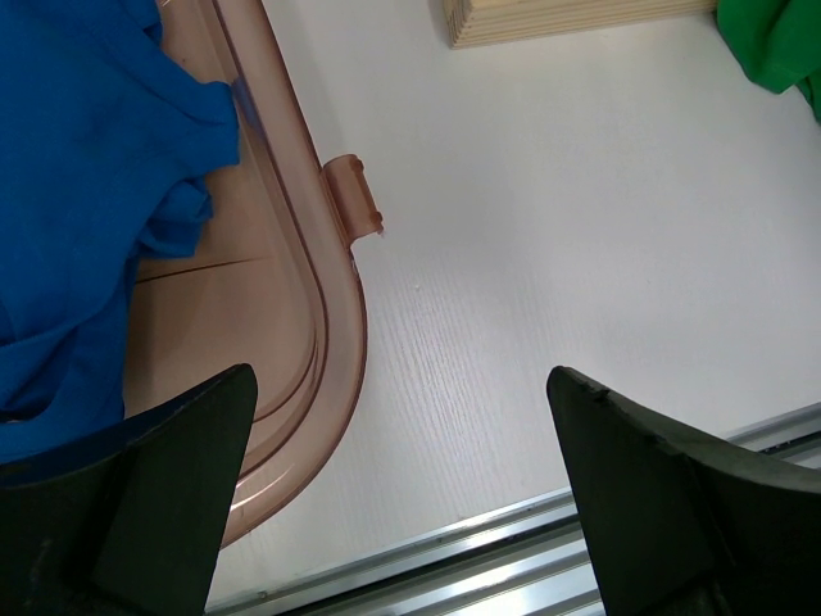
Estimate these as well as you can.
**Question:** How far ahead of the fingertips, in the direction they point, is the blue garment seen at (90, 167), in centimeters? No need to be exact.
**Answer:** 13 cm

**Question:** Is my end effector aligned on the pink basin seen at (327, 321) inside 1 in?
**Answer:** no

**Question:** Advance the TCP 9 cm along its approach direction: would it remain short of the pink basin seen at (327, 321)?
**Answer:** no

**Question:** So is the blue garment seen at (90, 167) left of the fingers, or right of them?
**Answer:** left

